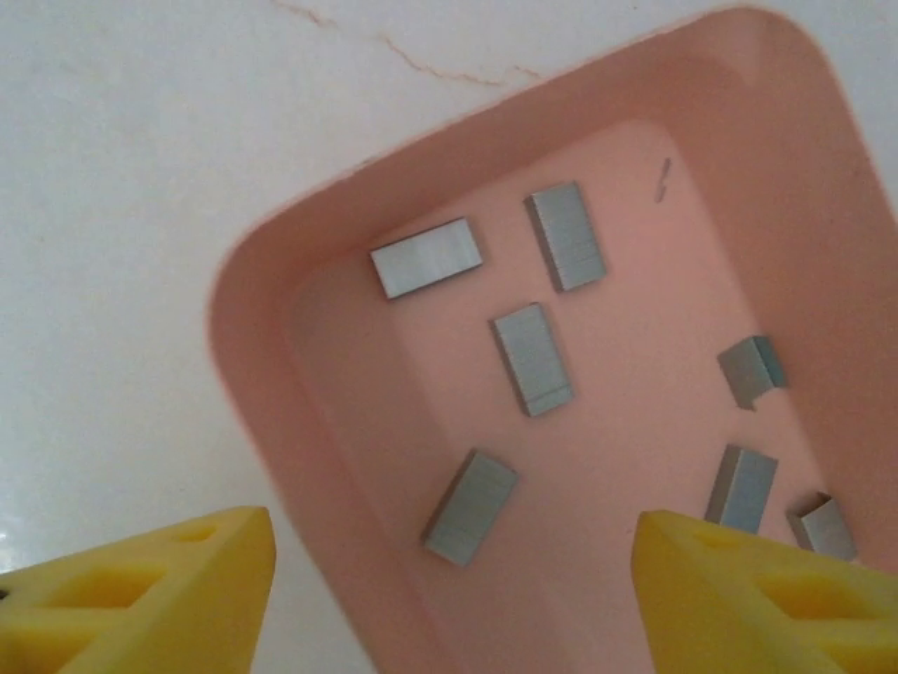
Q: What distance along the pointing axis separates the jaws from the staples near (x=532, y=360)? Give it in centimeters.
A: approximately 5 cm
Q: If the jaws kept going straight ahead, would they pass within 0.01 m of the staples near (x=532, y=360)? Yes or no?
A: no
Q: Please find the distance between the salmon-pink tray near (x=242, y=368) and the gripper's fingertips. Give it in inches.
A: approximately 2 in
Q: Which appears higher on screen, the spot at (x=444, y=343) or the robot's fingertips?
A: the spot at (x=444, y=343)
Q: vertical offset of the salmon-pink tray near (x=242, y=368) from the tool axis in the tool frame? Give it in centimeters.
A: up by 2 cm
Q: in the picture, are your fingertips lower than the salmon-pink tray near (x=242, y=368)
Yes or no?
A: yes
